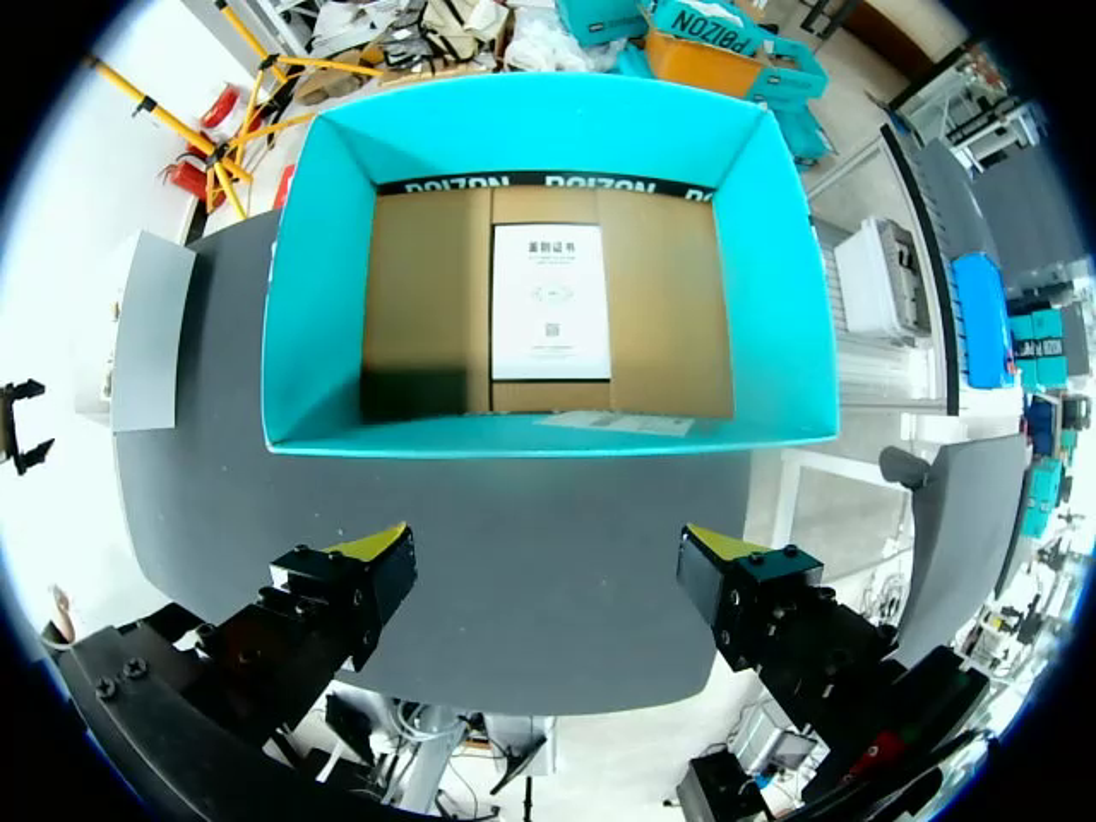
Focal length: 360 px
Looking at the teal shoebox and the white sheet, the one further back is the white sheet.
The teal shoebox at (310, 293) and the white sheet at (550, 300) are 22 cm apart.
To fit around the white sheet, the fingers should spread 11 cm.
